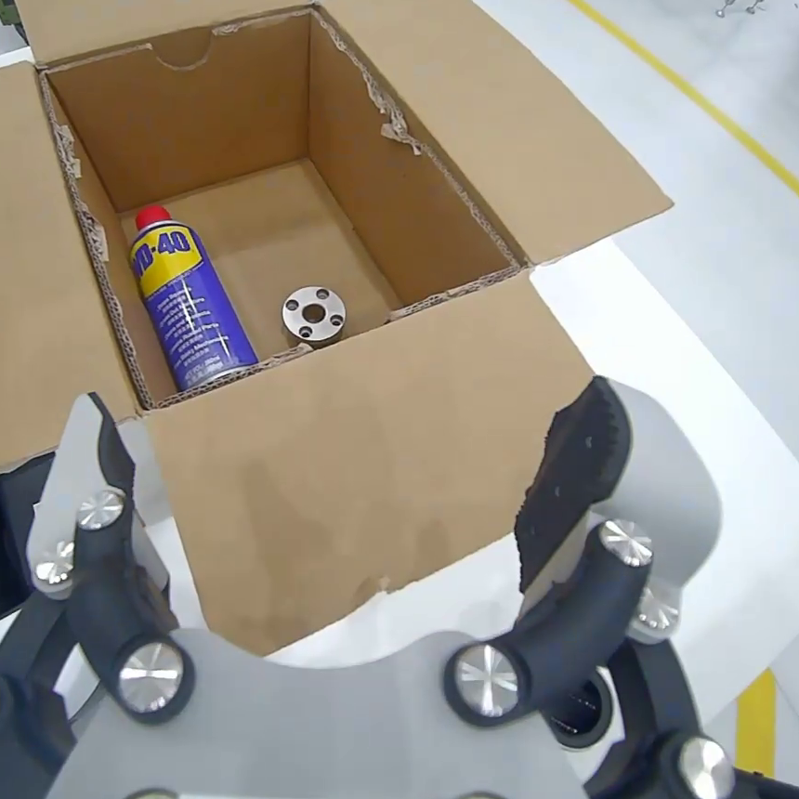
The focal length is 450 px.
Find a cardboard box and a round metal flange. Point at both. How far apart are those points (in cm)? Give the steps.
Cardboard box: pixel (376, 146), depth ≈ 36.1 cm
Round metal flange: pixel (314, 313), depth ≈ 40.5 cm
Gap across the image ≈ 14.4 cm
Depth gap = 40.5 − 36.1 = 4.4 cm
Total distance = √(gap across the image² + depth gap²) = √(14.4² + 4.4²) = 15.1 cm
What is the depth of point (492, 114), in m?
0.309
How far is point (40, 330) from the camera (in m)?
0.226
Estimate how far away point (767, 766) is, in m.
0.820
